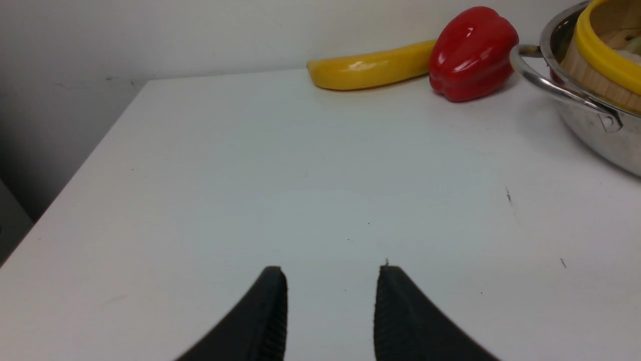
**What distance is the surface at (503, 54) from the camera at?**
42.7 cm.

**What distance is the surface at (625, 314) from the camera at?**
25.9 cm.

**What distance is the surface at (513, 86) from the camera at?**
47.1 cm.

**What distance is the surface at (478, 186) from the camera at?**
35.7 cm.

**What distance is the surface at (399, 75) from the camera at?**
49.1 cm.

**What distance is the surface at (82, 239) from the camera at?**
36.1 cm.

